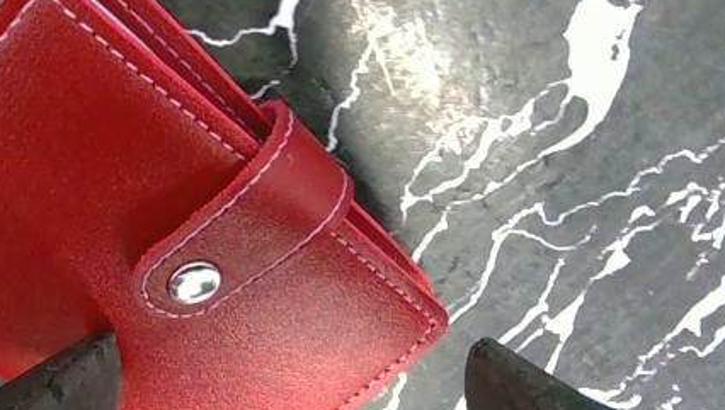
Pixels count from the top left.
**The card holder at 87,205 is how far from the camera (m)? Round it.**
Roughly 0.12 m.

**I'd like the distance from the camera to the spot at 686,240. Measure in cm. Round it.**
Looks like 19 cm.

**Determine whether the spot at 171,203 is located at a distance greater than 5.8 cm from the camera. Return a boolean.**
True

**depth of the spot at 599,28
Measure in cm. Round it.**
Roughly 16 cm from the viewpoint.

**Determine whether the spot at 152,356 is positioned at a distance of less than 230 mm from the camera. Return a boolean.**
True

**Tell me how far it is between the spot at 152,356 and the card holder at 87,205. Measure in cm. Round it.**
3 cm or so.

